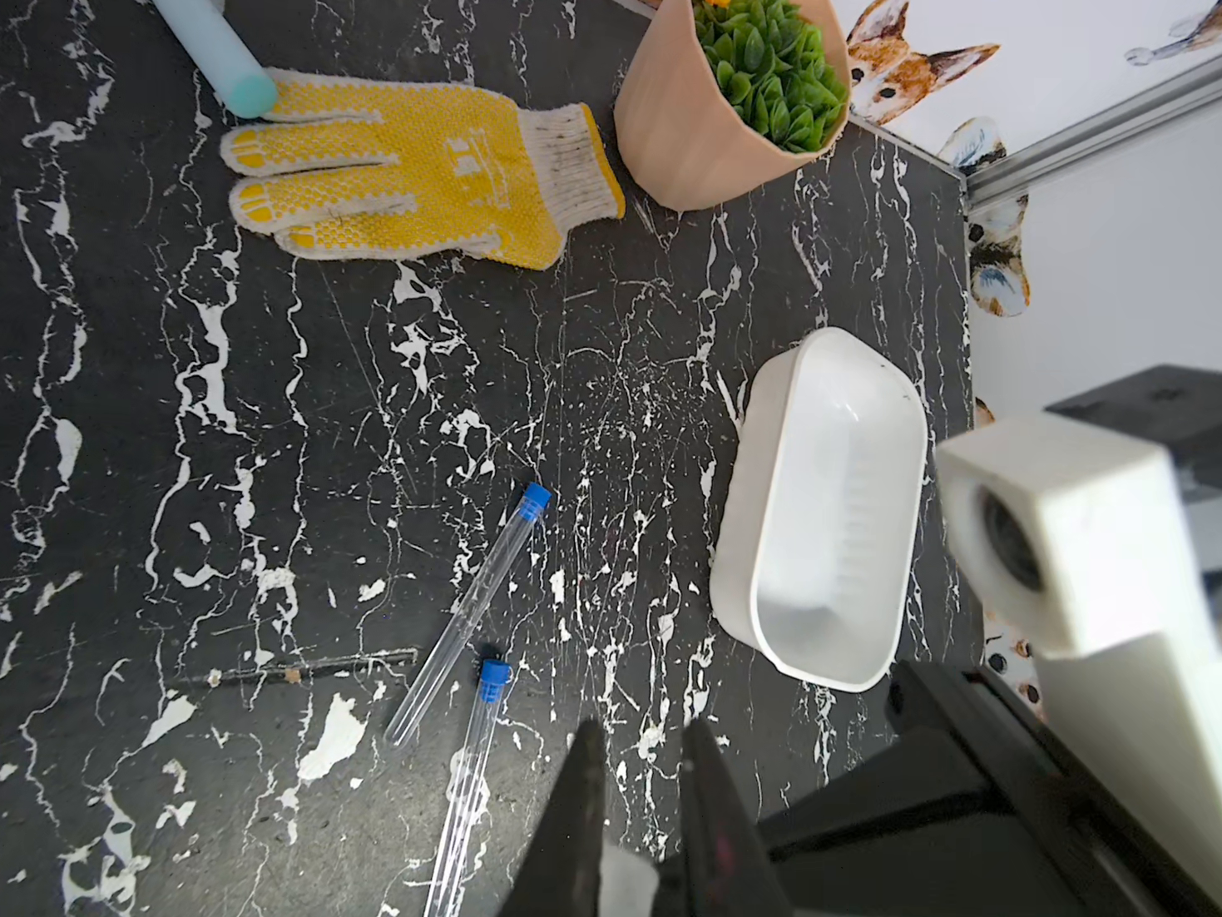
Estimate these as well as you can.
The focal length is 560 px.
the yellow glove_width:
11 cm.
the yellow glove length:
23 cm.
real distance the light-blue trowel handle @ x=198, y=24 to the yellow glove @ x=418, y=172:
11 cm.
